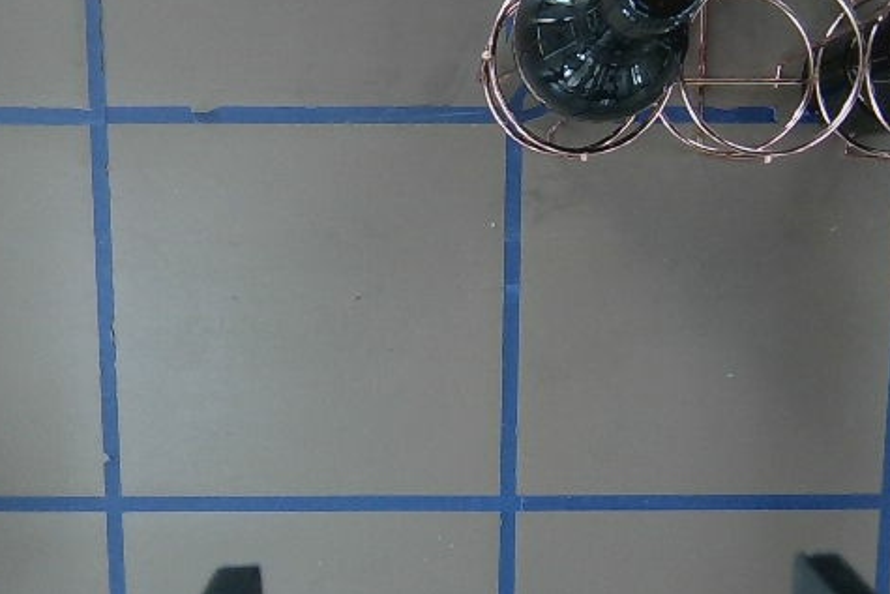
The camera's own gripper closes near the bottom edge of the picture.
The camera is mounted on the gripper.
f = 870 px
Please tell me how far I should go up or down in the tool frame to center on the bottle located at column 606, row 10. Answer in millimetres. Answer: Up by 127 millimetres
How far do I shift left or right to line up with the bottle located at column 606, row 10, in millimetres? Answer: Right by 35 millimetres
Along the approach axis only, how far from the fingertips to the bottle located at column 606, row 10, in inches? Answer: Approximately 5.2 inches
